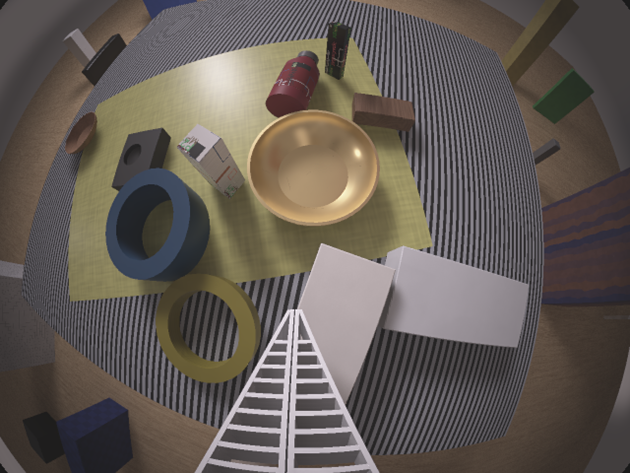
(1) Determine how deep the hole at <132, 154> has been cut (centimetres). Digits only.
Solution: 0.8
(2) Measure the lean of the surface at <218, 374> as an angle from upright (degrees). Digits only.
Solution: 90
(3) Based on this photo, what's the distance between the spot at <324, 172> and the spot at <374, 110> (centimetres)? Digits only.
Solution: 9.6
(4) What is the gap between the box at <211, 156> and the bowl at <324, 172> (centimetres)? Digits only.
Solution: 0.9
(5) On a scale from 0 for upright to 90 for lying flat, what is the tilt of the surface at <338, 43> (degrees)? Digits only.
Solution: 0
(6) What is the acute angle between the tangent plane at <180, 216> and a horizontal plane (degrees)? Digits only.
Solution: 0
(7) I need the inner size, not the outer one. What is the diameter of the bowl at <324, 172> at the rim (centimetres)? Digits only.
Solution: 12.3
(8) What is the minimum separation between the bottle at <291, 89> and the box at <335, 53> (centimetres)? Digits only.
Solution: 0.9
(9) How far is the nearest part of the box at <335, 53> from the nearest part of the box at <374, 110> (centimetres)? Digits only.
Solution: 5.1
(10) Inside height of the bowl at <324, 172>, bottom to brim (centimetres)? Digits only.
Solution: 3.0
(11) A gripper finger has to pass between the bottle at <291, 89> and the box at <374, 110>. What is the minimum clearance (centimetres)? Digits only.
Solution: 4.8
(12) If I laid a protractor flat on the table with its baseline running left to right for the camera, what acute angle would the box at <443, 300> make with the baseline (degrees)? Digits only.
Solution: 16
